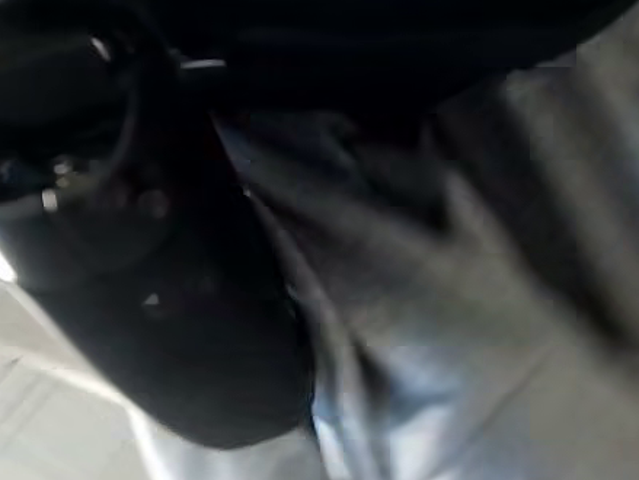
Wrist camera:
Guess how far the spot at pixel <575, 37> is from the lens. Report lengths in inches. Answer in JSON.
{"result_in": 3.3}
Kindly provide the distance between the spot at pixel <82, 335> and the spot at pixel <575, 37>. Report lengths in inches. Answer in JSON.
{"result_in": 4.1}
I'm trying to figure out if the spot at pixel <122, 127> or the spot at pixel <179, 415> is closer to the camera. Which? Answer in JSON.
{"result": "spot at pixel <122, 127>"}
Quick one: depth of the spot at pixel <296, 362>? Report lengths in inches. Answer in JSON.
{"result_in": 3.6}
